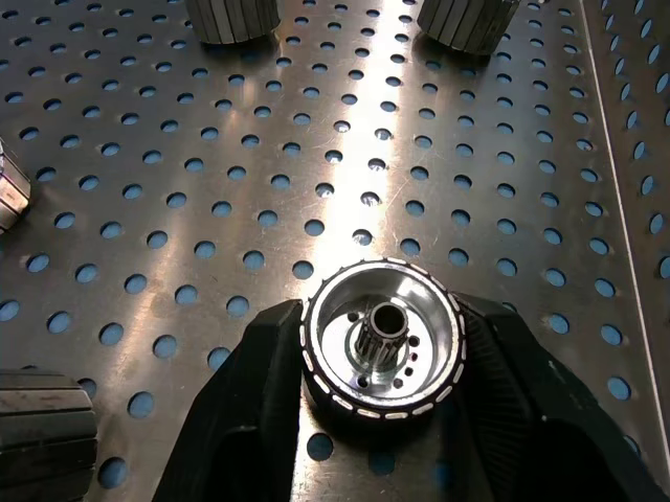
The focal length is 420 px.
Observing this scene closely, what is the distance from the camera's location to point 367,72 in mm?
167

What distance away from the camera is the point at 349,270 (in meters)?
0.105

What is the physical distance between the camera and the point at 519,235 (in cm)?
12.8

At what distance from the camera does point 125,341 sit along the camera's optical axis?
10.7 cm

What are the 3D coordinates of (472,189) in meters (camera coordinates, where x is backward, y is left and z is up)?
(-0.136, -0.046, 0.021)

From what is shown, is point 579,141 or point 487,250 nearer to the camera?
point 487,250

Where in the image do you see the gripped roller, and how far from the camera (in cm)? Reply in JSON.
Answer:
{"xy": [382, 338], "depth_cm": 9.1}

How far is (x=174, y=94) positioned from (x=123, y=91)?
0.019 metres

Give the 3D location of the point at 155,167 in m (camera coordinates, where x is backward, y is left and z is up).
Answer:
(-0.136, 0.059, 0.029)

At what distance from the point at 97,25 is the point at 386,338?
0.181 metres

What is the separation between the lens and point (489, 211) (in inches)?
5.17

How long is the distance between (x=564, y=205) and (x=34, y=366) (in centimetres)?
16.3

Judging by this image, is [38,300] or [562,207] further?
[562,207]

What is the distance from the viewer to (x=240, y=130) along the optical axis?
0.147 meters

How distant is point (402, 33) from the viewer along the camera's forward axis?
7.11 inches

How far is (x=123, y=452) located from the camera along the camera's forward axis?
0.313 ft

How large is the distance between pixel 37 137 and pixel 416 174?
13.2 cm

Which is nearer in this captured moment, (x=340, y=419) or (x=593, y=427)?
(x=593, y=427)
